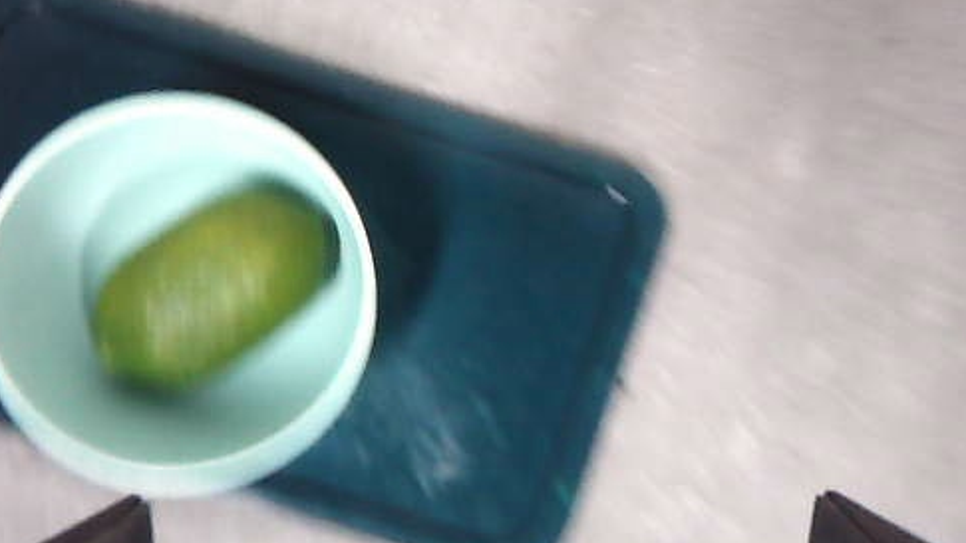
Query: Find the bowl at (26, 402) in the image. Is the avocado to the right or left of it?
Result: right
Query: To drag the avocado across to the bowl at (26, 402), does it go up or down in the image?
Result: down
